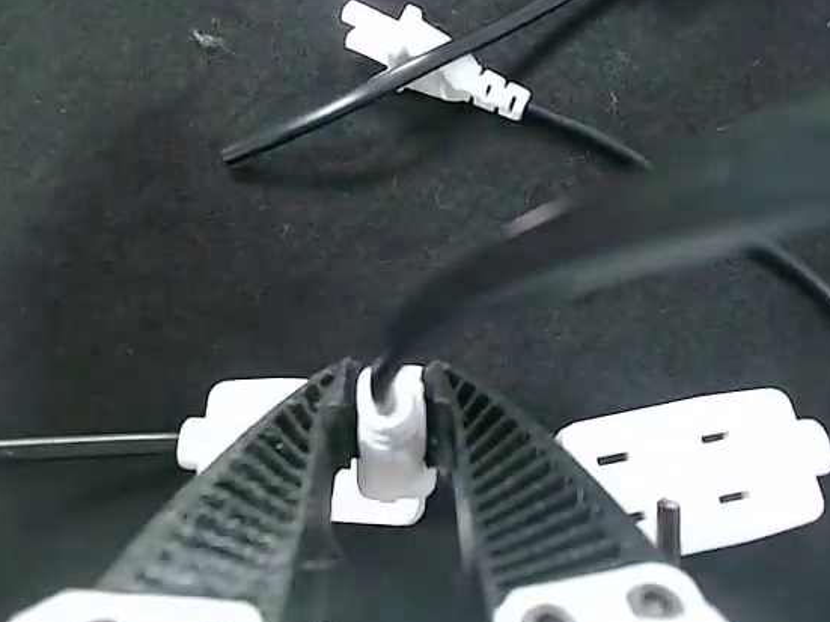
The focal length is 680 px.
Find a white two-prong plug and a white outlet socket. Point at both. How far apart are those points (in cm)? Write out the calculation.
White two-prong plug: pixel (389, 445), depth ~ 12.0 cm
White outlet socket: pixel (238, 410), depth ~ 15.2 cm
Difference across the image ~ 3.6 cm
Depth difference = 15.2 - 12.0 = 3.2 cm
Total distance = sqrt(difference across the image**2 + depth difference**2) = sqrt(3.6**2 + 3.2**2) = 4.8 cm
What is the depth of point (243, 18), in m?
0.205
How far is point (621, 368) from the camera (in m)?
0.164
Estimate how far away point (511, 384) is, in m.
0.165
